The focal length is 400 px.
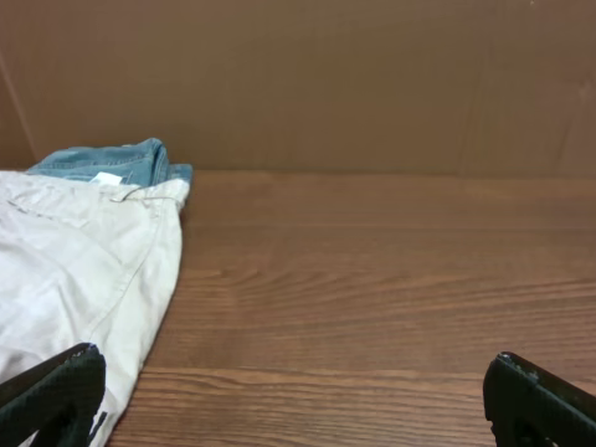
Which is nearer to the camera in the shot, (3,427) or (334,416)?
(3,427)

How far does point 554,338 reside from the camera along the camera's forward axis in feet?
1.086

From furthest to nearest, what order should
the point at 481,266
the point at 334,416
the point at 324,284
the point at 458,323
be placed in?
the point at 481,266, the point at 324,284, the point at 458,323, the point at 334,416

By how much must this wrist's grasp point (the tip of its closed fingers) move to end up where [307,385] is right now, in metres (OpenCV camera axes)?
(0.007, 0.083, 0.195)

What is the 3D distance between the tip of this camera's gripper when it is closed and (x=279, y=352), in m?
0.233

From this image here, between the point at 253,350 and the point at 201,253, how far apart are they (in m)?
0.153

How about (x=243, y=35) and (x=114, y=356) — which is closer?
(x=114, y=356)

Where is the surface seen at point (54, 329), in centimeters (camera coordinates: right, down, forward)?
(-18.3, 8.0, 30.0)

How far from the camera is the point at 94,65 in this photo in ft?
1.895

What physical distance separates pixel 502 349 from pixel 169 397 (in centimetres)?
25.8

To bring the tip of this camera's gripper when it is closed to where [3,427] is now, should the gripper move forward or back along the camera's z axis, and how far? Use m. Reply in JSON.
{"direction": "back", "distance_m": 0.031}

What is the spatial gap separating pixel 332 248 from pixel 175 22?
37.2 cm

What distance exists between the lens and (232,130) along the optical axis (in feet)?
2.005

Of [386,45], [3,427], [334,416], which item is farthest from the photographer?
[386,45]

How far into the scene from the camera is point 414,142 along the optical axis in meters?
0.601

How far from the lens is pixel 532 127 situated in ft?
1.902

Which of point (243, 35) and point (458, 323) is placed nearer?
point (458, 323)

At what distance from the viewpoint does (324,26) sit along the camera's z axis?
1.741ft

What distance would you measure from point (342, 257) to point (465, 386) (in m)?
0.181

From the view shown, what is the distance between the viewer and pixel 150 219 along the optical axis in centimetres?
43.1

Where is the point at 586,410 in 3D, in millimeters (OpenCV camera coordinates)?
(47, 31, 65)

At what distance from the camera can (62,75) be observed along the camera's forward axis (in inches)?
23.19

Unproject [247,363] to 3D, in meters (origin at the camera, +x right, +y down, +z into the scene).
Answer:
(-0.039, 0.107, 0.308)

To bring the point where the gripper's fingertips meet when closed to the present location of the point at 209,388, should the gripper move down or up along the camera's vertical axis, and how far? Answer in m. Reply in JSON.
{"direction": "down", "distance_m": 0.085}

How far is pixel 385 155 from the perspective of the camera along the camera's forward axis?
616mm

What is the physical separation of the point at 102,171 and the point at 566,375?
1.799ft

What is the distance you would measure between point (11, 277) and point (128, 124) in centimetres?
34.5
